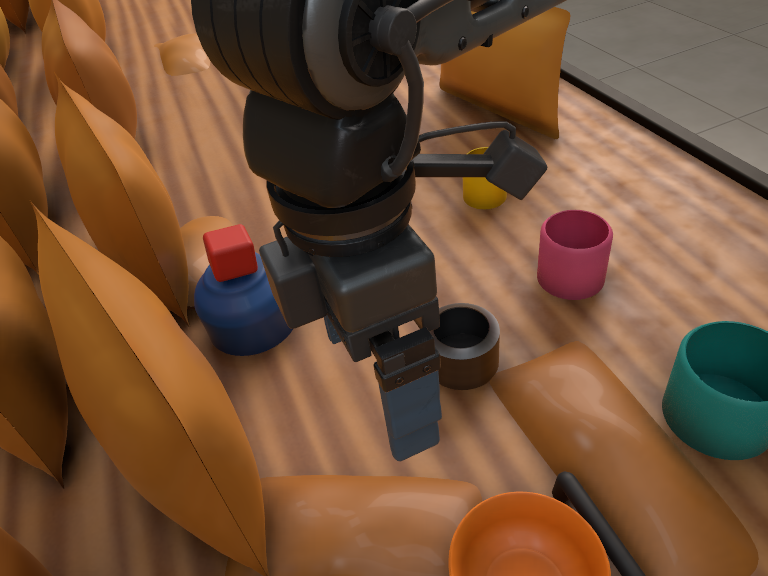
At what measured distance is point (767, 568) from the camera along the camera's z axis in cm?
50.3

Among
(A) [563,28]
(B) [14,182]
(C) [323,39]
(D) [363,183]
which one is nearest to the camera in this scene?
(C) [323,39]

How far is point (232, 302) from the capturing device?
2.263ft

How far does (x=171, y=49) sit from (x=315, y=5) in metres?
1.341

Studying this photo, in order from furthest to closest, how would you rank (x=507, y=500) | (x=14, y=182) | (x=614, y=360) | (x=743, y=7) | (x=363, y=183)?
(x=743, y=7) > (x=14, y=182) > (x=614, y=360) > (x=507, y=500) > (x=363, y=183)

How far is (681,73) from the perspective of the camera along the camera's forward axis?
2.899 meters

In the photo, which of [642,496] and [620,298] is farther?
[620,298]

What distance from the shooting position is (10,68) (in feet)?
4.826

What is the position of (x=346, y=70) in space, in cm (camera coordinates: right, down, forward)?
(-1.3, -7.7, 22.3)

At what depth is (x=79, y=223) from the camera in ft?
3.177

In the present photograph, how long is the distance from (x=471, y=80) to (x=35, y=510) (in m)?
0.859

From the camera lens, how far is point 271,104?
0.866ft

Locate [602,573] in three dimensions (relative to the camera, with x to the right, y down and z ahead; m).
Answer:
(0.164, 0.215, 0.473)

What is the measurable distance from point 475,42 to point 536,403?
41.7 cm

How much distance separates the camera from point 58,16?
97.0 cm

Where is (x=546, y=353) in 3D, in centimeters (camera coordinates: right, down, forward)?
(17.7, 7.1, 68.6)

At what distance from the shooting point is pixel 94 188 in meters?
0.674

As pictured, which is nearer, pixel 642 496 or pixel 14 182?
pixel 642 496

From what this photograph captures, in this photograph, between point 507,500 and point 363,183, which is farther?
point 507,500

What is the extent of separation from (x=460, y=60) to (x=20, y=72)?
1053 mm

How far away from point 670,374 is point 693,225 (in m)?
0.295

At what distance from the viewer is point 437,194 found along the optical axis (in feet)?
3.028

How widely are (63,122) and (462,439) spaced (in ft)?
1.973
